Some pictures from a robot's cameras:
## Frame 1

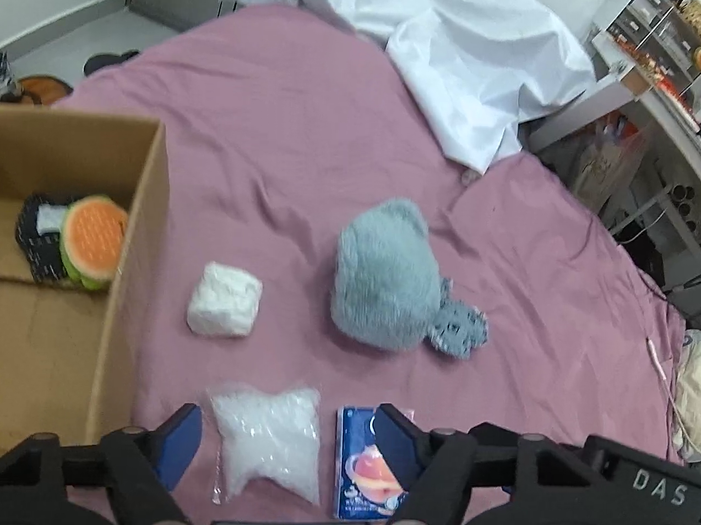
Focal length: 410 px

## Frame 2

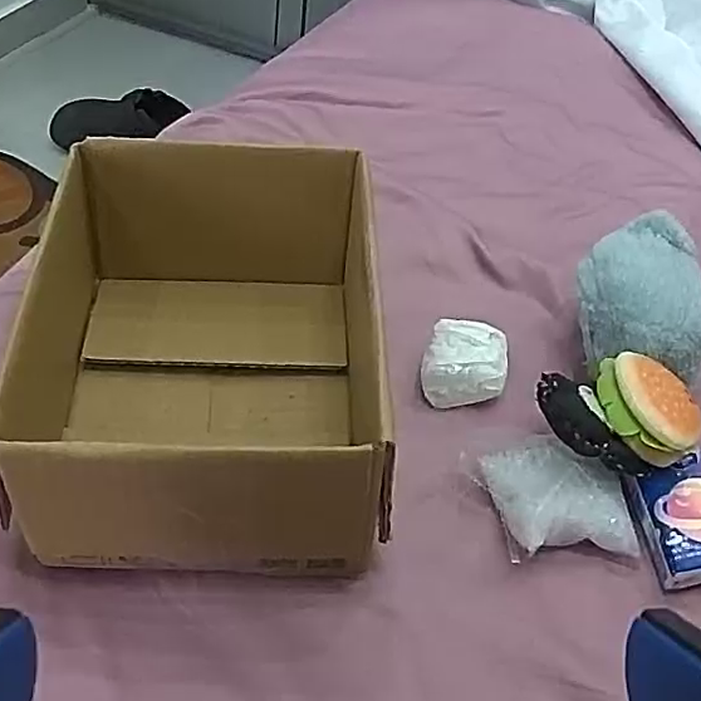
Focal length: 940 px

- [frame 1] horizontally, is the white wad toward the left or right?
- left
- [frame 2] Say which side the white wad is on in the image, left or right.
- right
